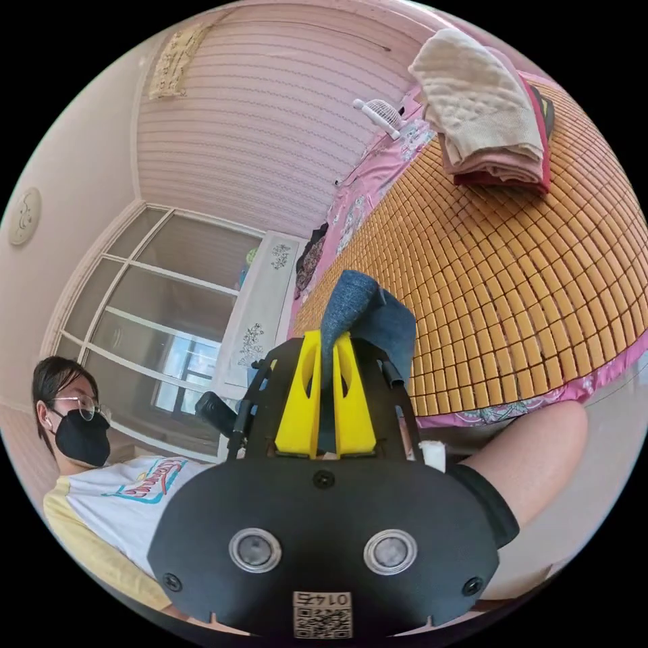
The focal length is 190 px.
Q: Say which is nearer to the lens: point <254, 344> or point <237, 259>. Tell me briefly.
A: I'd say point <254, 344>.
Q: Find the distance between point <234, 365> and the camera. Tell me briefly.
A: I'd say 1.40 metres.
Q: Estimate how far from the lens point <195, 183> is. Tell me briefly.
A: I'd say 1.41 metres.
